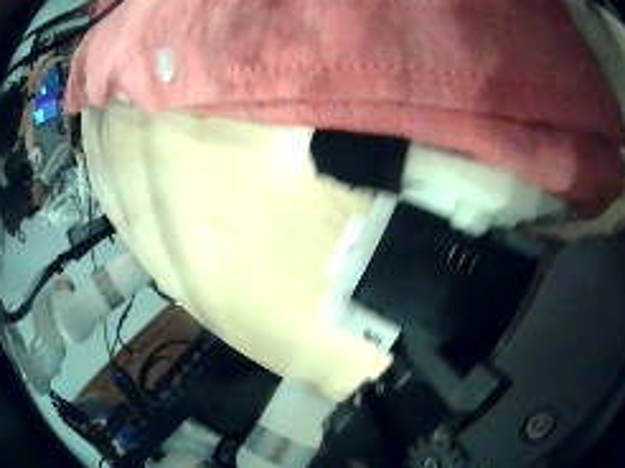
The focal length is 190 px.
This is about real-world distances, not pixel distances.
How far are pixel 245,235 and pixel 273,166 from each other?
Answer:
4.4 centimeters
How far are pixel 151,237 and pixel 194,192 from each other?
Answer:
15.4 centimeters
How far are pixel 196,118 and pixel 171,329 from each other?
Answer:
184.4 centimeters
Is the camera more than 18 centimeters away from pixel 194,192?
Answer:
Nope
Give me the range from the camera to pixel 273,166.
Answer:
7.1 centimeters
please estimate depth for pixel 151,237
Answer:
19.0 centimeters
